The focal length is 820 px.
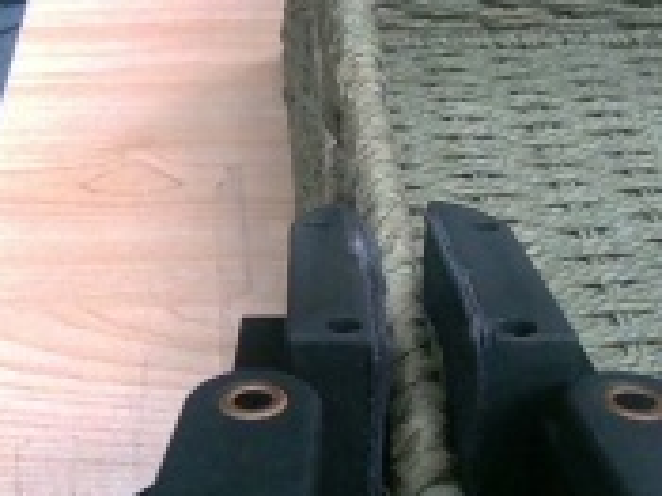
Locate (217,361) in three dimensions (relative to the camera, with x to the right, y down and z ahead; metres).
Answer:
(-0.030, 0.030, 0.219)

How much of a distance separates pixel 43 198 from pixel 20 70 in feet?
0.23

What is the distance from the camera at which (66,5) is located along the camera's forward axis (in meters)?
0.33

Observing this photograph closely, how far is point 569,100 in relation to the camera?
11.04 inches

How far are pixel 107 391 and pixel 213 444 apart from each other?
0.497ft

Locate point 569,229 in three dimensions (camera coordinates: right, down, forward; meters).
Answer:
(0.070, -0.006, 0.242)

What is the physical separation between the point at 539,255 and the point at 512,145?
0.151 ft

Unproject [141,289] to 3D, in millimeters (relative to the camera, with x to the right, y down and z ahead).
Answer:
(-54, 12, 233)

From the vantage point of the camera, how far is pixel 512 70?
289 millimetres

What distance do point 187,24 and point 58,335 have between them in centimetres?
14.9

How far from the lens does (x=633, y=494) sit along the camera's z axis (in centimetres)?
6.1

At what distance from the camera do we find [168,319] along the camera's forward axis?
227 mm

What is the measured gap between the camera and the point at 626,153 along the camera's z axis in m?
0.27

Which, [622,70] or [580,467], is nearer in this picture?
[580,467]

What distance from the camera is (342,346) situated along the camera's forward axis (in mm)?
80

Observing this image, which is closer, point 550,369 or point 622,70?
point 550,369

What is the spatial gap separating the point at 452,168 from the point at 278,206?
5.6 centimetres

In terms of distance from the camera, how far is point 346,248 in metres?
0.10

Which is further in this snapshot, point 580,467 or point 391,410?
point 391,410

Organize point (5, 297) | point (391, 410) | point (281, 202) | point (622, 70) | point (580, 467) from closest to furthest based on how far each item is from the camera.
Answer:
point (580, 467) → point (391, 410) → point (5, 297) → point (281, 202) → point (622, 70)

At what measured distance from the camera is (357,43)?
5.77 inches

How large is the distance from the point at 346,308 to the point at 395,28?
231 mm

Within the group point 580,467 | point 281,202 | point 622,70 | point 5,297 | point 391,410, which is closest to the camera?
point 580,467
